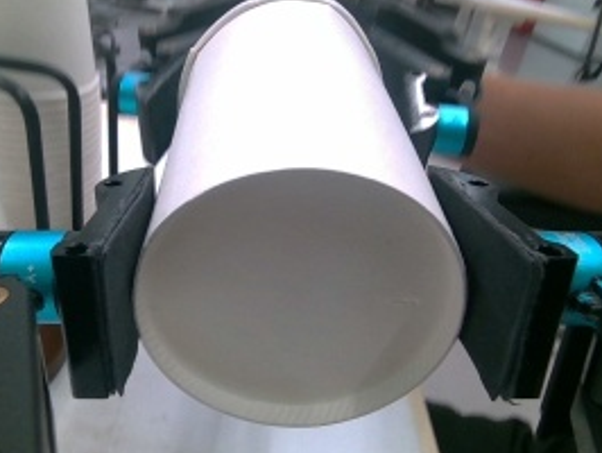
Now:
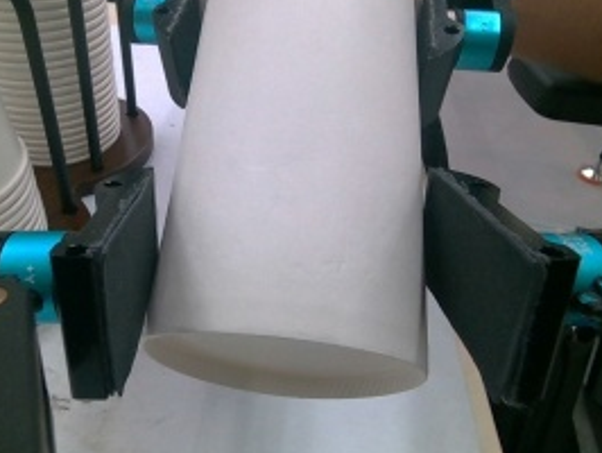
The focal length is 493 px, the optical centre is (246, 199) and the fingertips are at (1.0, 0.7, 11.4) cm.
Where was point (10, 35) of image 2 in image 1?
[15, 136]
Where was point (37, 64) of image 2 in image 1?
[36, 162]
